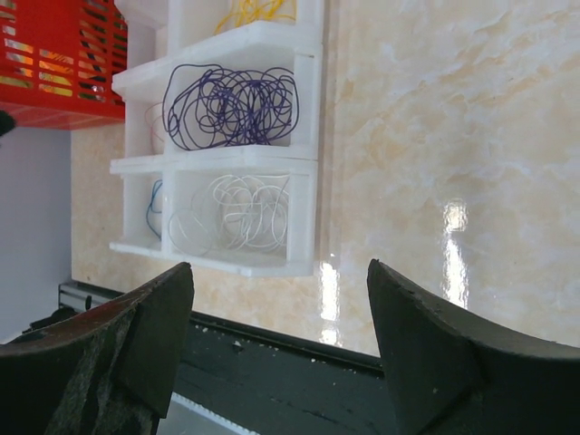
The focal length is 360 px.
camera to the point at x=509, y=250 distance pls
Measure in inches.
11.4 inches
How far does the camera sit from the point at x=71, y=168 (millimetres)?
772 millimetres
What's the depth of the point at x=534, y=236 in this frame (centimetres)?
28.0 centimetres
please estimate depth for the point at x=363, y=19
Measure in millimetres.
364 millimetres
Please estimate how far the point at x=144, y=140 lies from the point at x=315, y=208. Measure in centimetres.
34.0 centimetres
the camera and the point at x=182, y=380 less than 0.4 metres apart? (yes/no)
no
